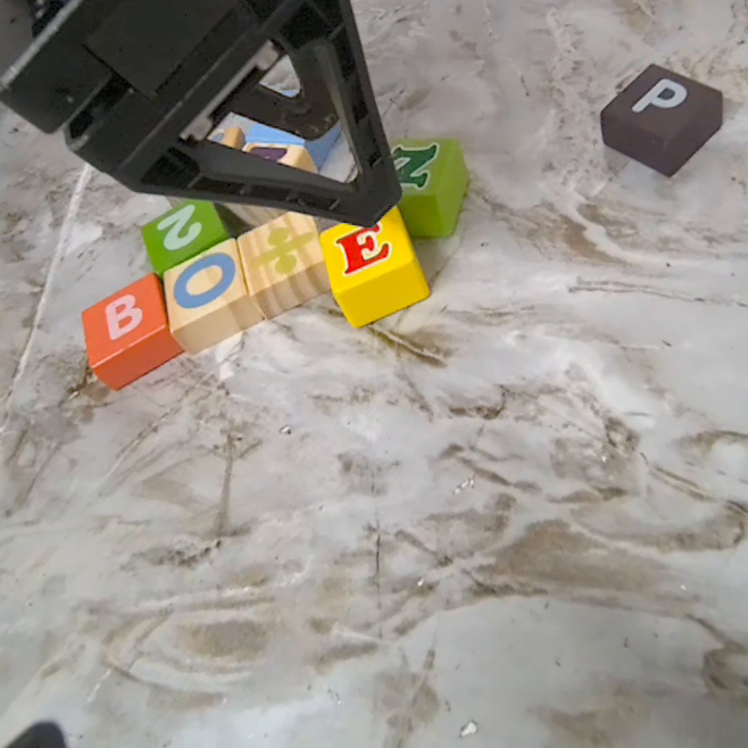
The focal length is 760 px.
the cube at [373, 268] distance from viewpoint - 24.6 cm.
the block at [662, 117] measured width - 3.4 cm.
